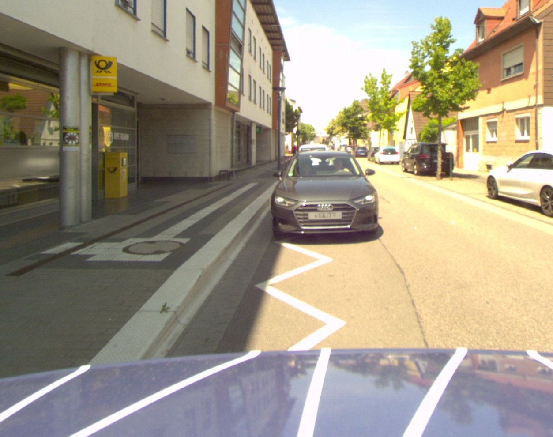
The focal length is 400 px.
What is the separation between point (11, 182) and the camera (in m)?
7.57

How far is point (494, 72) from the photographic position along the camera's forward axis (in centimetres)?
1903

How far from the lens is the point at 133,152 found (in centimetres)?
1278

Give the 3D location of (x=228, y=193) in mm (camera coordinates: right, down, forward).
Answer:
(-1457, -845, 13142)

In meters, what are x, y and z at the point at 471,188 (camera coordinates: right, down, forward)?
(7.34, -1.08, 14.30)

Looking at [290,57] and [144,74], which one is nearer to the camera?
[144,74]

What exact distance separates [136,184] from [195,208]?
6.62m

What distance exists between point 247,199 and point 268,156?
2425cm

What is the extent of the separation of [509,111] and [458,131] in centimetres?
680

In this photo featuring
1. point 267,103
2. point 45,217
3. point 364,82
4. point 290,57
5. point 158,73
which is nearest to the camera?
point 45,217

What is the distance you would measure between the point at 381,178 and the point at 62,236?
1458 cm

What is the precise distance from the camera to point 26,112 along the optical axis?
1278 centimetres

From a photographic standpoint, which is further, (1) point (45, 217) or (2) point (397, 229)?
(1) point (45, 217)

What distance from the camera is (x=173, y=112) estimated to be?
15.4m

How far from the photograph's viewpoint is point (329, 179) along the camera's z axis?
27.8ft

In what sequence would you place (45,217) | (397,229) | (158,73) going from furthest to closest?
(158,73) > (45,217) > (397,229)

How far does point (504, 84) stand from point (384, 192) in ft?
34.7

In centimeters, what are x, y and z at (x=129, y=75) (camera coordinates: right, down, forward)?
(-310, -308, 867)

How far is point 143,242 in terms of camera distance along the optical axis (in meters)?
6.76

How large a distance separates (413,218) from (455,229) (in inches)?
53.2

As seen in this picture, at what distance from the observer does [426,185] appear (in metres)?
15.9

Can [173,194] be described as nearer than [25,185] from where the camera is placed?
No

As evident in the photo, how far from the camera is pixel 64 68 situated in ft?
22.6
